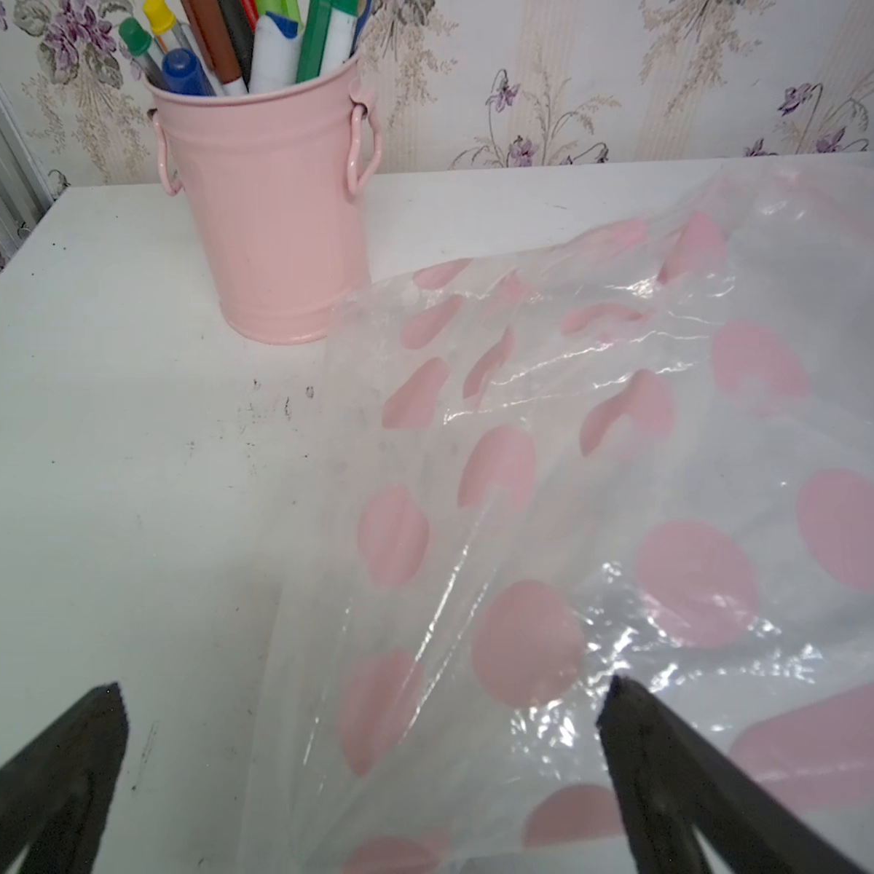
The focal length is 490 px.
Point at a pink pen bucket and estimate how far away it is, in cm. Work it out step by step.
Pixel: (280, 219)
Edges: (258, 93), (308, 341)
Size in the image = sqrt((308 - 258)^2 + (341 - 93)^2) = 253 px
Actual size: about 11.0 cm
Distance = focal length * actual size / size in the image = 490 * 11.0 / 253 = 21.3 cm
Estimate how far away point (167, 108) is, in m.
0.19
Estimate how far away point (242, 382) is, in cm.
25.6
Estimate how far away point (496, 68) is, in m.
0.35
